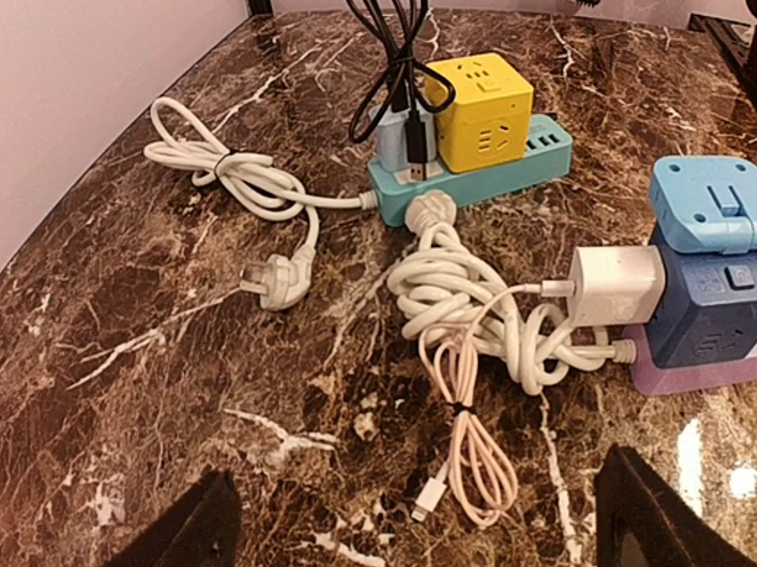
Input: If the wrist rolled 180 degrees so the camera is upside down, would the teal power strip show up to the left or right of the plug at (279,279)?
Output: Left
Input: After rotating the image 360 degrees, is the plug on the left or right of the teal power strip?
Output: Left
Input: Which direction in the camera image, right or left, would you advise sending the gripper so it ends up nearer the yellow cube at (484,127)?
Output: Right
